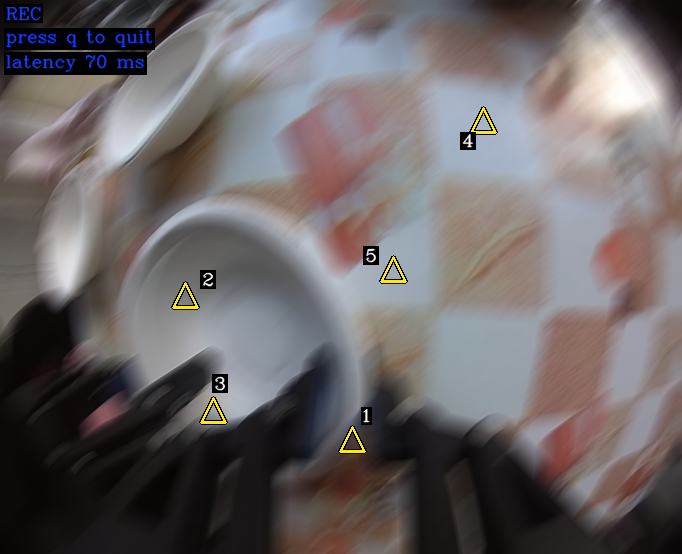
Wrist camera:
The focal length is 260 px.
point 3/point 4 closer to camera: point 4
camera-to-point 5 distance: 107 mm
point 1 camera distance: 84 mm
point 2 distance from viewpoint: 120 mm
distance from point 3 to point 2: 64 mm
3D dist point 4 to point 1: 148 mm
